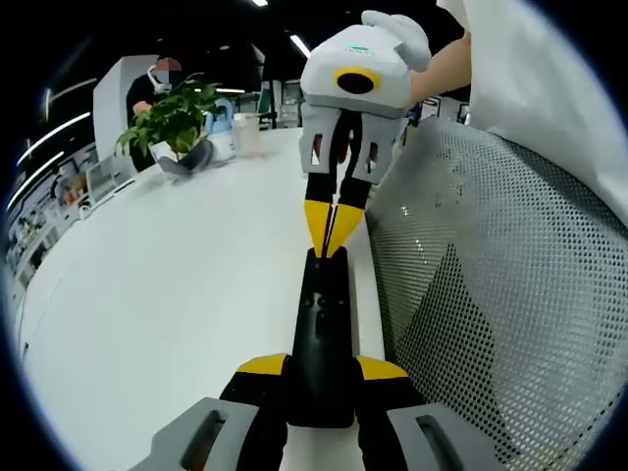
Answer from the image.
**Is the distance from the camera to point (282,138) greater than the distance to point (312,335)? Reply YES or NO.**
YES.

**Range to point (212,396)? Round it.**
Close to 10 centimeters.

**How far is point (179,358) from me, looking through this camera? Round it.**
Depth: 12 centimeters.

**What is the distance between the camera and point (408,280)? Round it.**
It's about 18 centimeters away.

